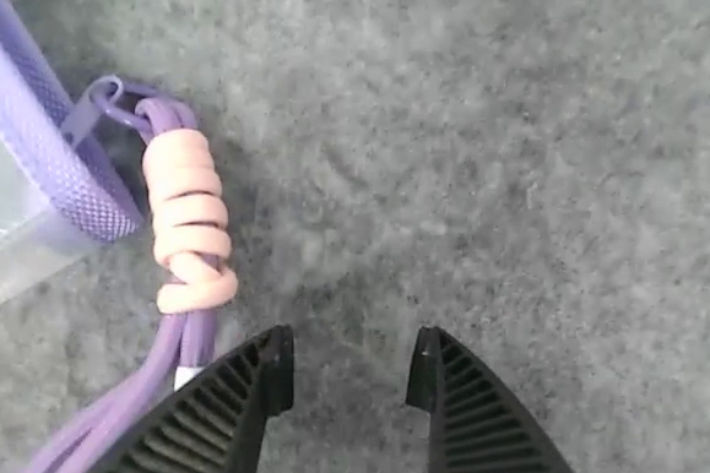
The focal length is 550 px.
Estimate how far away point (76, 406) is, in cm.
13.2
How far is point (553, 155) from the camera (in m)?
0.14
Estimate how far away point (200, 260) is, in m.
0.12
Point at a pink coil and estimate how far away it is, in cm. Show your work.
Pixel: (191, 224)
Edges: (175, 130), (199, 307)
Size in the image = √((199 - 175)² + (307 - 130)²) = 179 px
True size ≈ 4.0 cm
Depth = focal length × true size / size in the image = 550 × 4.0 / 179 = 12.3 cm
